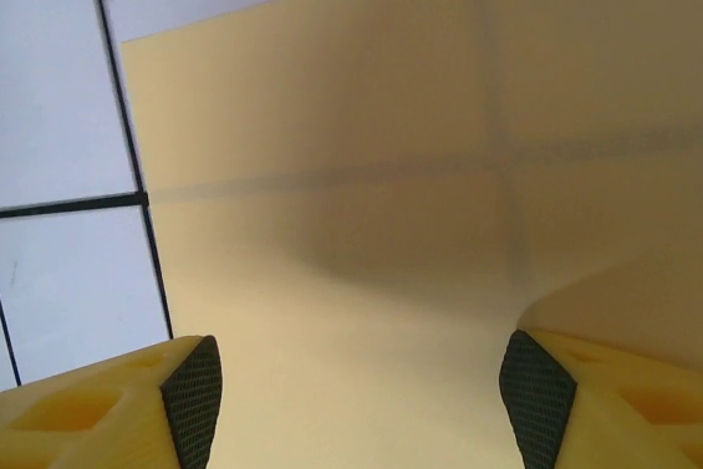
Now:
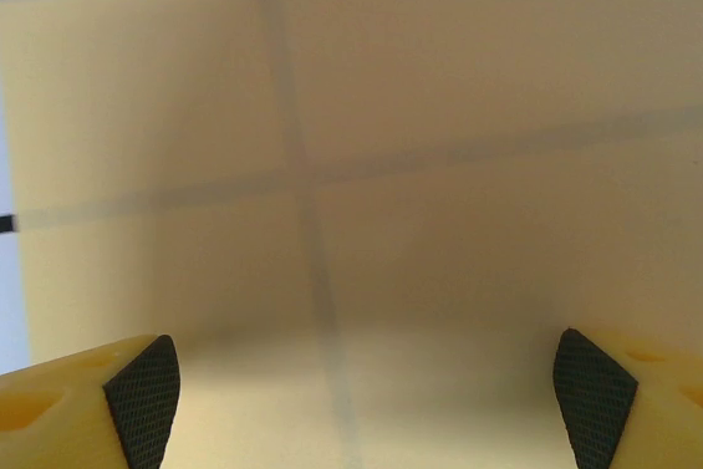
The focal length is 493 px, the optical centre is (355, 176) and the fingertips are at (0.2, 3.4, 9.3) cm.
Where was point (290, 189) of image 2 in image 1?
[483, 170]
